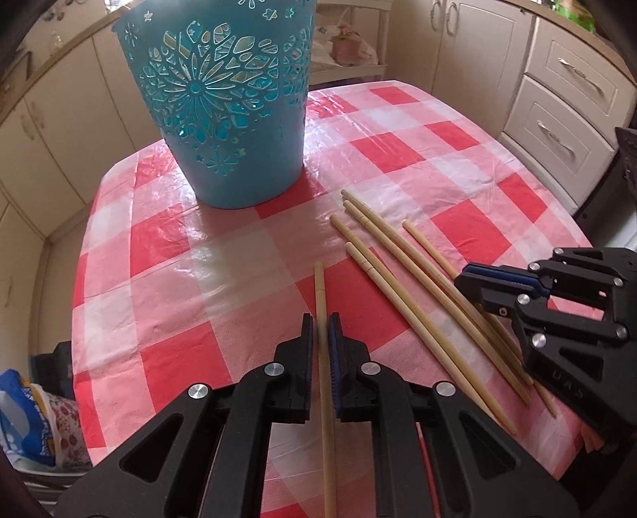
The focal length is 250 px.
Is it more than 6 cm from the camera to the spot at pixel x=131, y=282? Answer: Yes.
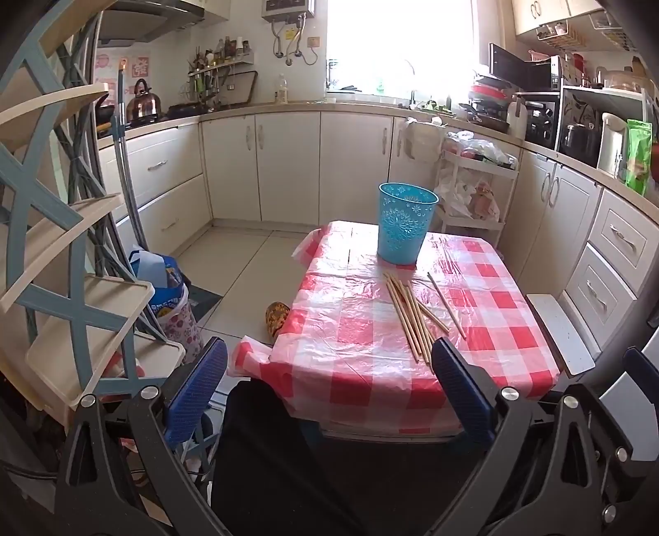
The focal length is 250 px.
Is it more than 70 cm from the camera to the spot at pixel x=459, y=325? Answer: No.
